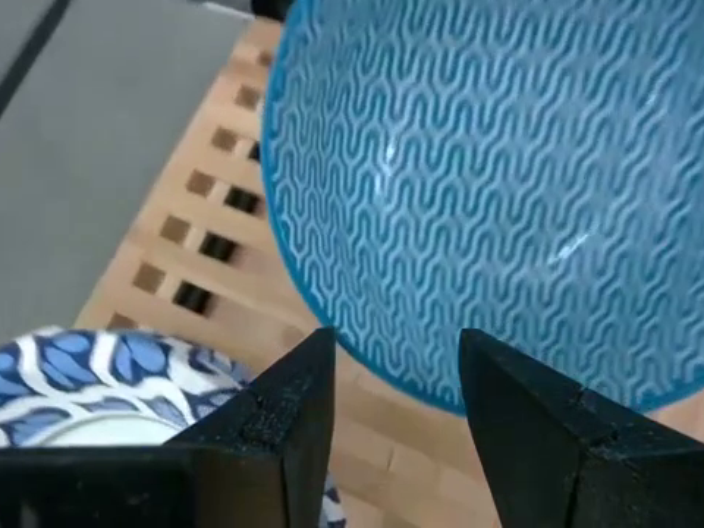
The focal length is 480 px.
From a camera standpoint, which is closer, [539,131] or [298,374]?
[298,374]

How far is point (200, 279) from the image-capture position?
0.731ft

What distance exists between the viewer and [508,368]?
0.082 meters

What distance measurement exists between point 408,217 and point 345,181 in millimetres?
23

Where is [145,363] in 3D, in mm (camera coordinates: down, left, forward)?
(31, 65, 150)

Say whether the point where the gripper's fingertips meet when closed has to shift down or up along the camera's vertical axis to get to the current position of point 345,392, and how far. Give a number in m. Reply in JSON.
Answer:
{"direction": "down", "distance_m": 0.036}

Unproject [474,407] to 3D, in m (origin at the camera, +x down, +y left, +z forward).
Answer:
(0.029, -0.025, 0.095)

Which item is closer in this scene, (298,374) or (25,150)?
(298,374)

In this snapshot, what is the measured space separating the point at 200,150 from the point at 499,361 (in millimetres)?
206

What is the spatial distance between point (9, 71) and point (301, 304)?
5.547 ft

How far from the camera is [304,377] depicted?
79mm

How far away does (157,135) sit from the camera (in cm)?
132.1

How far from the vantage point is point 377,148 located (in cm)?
14.5

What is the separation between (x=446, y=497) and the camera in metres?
0.194

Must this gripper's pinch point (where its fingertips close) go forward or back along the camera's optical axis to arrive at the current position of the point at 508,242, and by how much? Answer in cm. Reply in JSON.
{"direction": "forward", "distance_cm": 3.9}

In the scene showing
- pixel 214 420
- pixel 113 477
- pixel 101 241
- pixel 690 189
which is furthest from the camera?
pixel 101 241

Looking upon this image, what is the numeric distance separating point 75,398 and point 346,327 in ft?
0.336

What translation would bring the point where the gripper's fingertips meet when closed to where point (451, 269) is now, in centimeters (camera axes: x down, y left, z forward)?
(-1.8, -2.0, 4.0)

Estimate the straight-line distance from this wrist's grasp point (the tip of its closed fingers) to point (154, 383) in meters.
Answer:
0.086

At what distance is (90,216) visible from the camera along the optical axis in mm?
1263

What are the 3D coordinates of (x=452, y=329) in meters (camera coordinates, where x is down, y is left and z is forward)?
(0.020, -0.031, 0.144)

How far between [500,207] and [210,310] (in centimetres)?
13.9

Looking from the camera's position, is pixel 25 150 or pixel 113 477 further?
pixel 25 150

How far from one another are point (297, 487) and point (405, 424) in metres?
0.144

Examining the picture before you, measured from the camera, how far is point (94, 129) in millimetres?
1343

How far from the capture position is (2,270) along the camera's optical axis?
1.238 meters

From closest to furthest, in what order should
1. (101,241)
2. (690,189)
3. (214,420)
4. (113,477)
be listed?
(113,477), (214,420), (690,189), (101,241)
